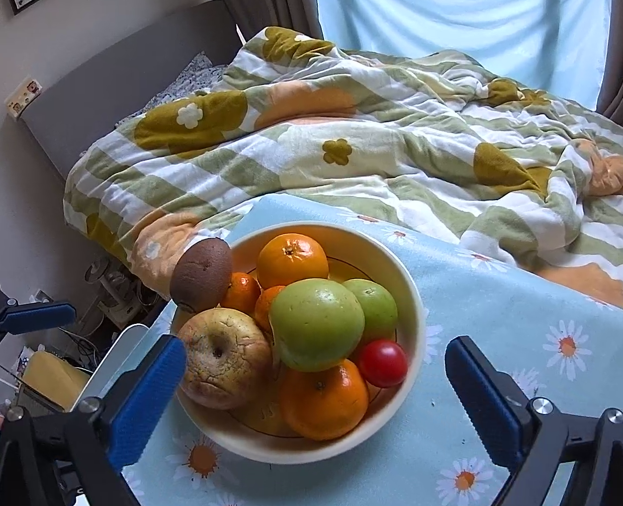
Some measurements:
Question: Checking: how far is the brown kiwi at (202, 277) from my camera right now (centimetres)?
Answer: 22.3 centimetres.

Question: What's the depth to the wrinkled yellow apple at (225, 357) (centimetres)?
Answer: 18.2 centimetres.

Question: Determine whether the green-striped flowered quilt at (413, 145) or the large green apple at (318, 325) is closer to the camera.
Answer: The large green apple.

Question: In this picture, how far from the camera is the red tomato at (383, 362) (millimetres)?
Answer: 178 millimetres.

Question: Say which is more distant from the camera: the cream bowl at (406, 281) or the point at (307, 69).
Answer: The point at (307, 69).

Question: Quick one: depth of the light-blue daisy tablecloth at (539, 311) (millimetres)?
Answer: 212 millimetres.

